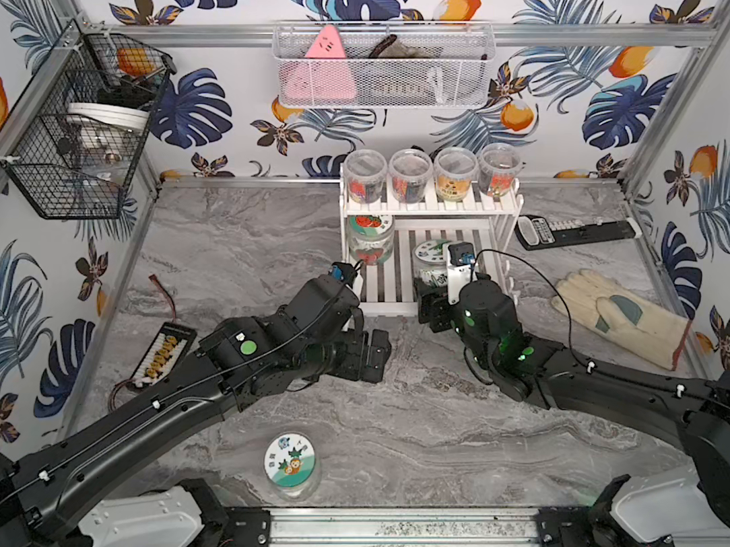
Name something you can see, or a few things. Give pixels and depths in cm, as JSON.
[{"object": "clear jar", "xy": [456, 169], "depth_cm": 79.2}, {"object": "white bowl in basket", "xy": [114, 120], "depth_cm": 80.9}, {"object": "black remote control", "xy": [531, 231], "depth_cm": 113.7}]
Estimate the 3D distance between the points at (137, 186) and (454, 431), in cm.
91.8
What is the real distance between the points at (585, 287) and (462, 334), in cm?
44.5
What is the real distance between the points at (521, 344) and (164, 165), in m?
0.949
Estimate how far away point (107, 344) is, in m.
0.990
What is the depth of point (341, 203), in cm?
80.6
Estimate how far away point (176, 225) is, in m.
1.167
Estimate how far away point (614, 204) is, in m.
1.206
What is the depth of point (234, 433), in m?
0.864
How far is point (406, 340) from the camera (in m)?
0.978
